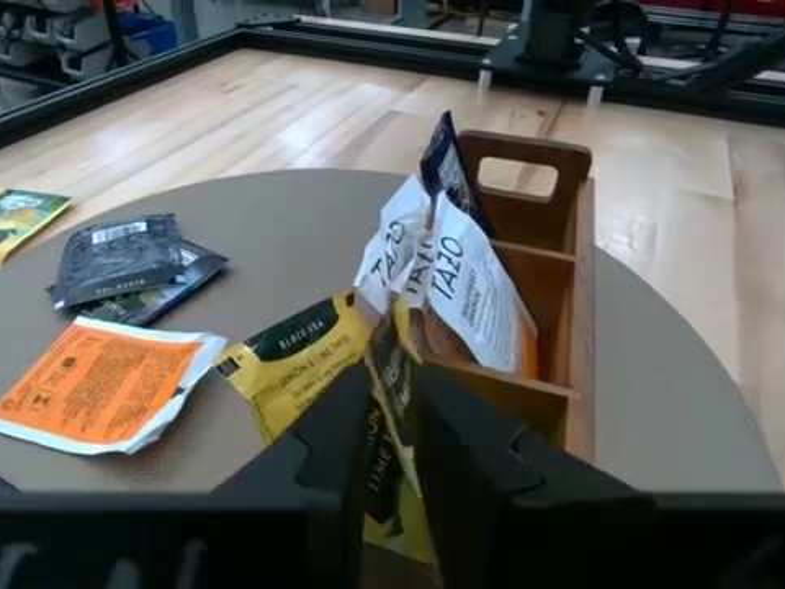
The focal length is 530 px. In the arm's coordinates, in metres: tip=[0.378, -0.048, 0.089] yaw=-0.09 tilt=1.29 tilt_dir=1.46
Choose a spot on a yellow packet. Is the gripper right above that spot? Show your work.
Yellow packet: at (391, 467)
Spot straight below the gripper: (384, 440)
Offset right in the image ~ 0.001 m
Offset up in the image ~ -0.005 m
Image right, in the arm's axes = (cos(yaw), sin(yaw)) = (cos(-0.09), sin(-0.09)) = (0.996, -0.090)
Image up, in the arm's axes = (-sin(yaw), cos(yaw)) = (0.090, 0.996)
Move = offset right * image right + offset up * image up = 0.001 * (0.996, -0.090) + (-0.005) * (0.090, 0.996) = (0.001, -0.005) m
New position = tip + move = (0.378, -0.048) + (0.001, -0.005) = (0.379, -0.053) m
Length of the move = sqrt(0.001**2 + (-0.005)**2) = 0.005 m
Lined up (within 0.02 m)? 0.005 < 0.02, so yes
